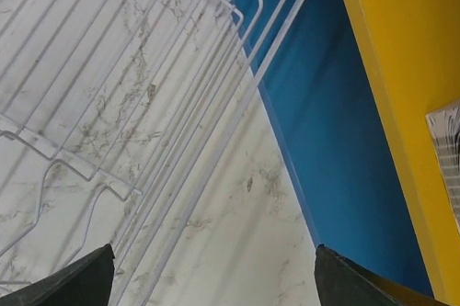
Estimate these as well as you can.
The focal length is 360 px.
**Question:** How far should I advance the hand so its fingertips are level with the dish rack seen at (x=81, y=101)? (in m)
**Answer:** About 0.179 metres.

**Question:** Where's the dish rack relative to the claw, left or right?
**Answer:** Left.

